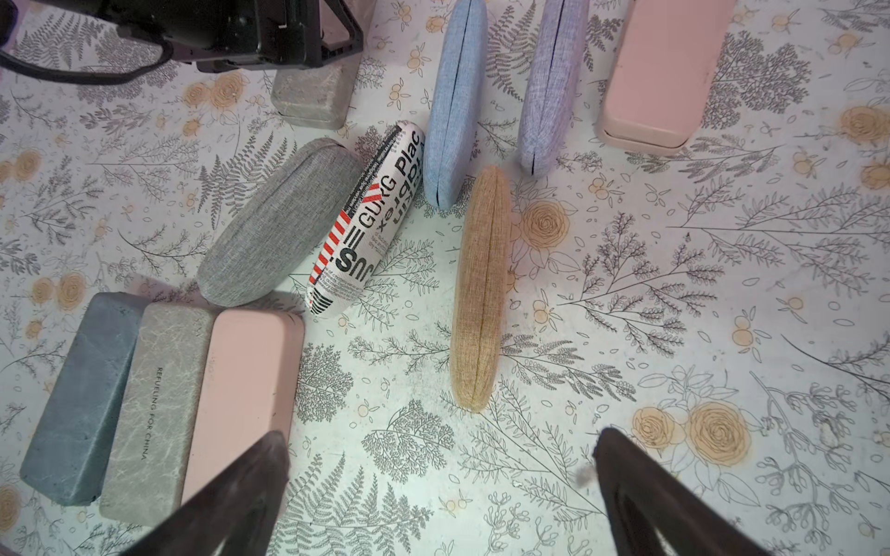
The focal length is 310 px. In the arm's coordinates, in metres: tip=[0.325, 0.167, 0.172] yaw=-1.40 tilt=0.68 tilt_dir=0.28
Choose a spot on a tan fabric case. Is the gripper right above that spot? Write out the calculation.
Tan fabric case: pixel (481, 289)
Where the gripper would land: (456, 396)
Gap right in the image: about 0.017 m
Gap up in the image: about 0.063 m
Image right, in the arm's axes = (cos(yaw), sin(yaw)) = (cos(-1.40), sin(-1.40)) = (0.170, -0.985)
Image up, in the arm's axes = (-sin(yaw), cos(yaw)) = (0.985, 0.170)
Move = gap right * image right + gap up * image up = 0.017 * (0.170, -0.985) + 0.063 * (0.985, 0.170) = (0.065, -0.006) m
Goal = tip + move = (0.325, 0.167) + (0.065, -0.006) = (0.390, 0.161) m
Length of the move = sqrt(0.065^2 + (-0.006)^2) = 0.065 m
Lined up (within 0.02 m)? 0.065 >= 0.02, so no
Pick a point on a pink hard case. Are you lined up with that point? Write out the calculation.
Pink hard case: pixel (660, 72)
Where the gripper would land: (456, 396)
Gap right in the image: about 0.158 m
Gap up in the image: about 0.222 m
Image right, in the arm's axes = (cos(yaw), sin(yaw)) = (cos(-1.40), sin(-1.40)) = (0.170, -0.985)
Image up, in the arm's axes = (-sin(yaw), cos(yaw)) = (0.985, 0.170)
Move = gap right * image right + gap up * image up = 0.158 * (0.170, -0.985) + 0.222 * (0.985, 0.170) = (0.246, -0.118) m
Goal = tip + move = (0.325, 0.167) + (0.246, -0.118) = (0.571, 0.049) m
Length of the move = sqrt(0.246^2 + (-0.118)^2) = 0.273 m
Lined up (within 0.02 m)? 0.273 >= 0.02, so no
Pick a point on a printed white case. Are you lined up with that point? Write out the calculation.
Printed white case: pixel (365, 217)
Where the gripper would land: (456, 396)
Gap right in the image: about -0.068 m
Gap up in the image: about 0.119 m
Image right, in the arm's axes = (cos(yaw), sin(yaw)) = (cos(-1.40), sin(-1.40)) = (0.170, -0.985)
Image up, in the arm's axes = (-sin(yaw), cos(yaw)) = (0.985, 0.170)
Move = gap right * image right + gap up * image up = -0.068 * (0.170, -0.985) + 0.119 * (0.985, 0.170) = (0.106, 0.087) m
Goal = tip + move = (0.325, 0.167) + (0.106, 0.087) = (0.431, 0.254) m
Length of the move = sqrt(0.106^2 + 0.087^2) = 0.137 m
Lined up (within 0.02 m)? 0.137 >= 0.02, so no
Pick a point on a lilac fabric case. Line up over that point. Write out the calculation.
Lilac fabric case: pixel (549, 86)
Where the gripper would land: (456, 396)
Gap right in the image: about 0.069 m
Gap up in the image: about 0.200 m
Image right, in the arm's axes = (cos(yaw), sin(yaw)) = (cos(-1.40), sin(-1.40)) = (0.170, -0.985)
Image up, in the arm's axes = (-sin(yaw), cos(yaw)) = (0.985, 0.170)
Move = gap right * image right + gap up * image up = 0.069 * (0.170, -0.985) + 0.200 * (0.985, 0.170) = (0.209, -0.034) m
Goal = tip + move = (0.325, 0.167) + (0.209, -0.034) = (0.534, 0.133) m
Length of the move = sqrt(0.209^2 + (-0.034)^2) = 0.212 m
Lined up already (within 0.02 m)? 0.212 >= 0.02, so no
